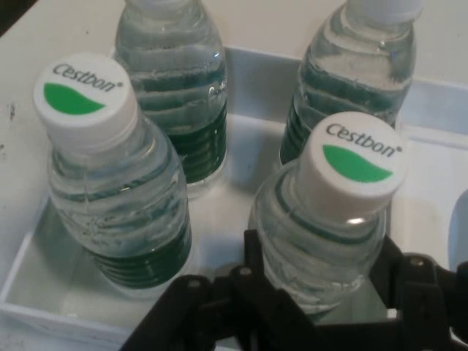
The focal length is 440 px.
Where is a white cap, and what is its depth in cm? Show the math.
Position in the image: (85, 102)
Edges: (69, 56), (103, 151)
Size in pixels = √((103 − 69)² + (151 − 56)²) = 101 px
True size ≈ 3.4 cm
Distance = focal length × true size ÷ size in pixels = 440 × 3.4 ÷ 101 = 14.8 cm
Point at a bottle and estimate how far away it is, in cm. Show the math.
Position in the image: (358, 65)
Edges: (299, 69), (405, 95)
Size in pixels = √((405 − 299)² + (95 − 69)²) = 109 px
True size ≈ 5.8 cm
Distance = focal length × true size ÷ size in pixels = 440 × 5.8 ÷ 109 = 23.4 cm
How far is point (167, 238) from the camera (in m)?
0.217
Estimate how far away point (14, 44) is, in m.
0.401
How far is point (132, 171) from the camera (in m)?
0.169
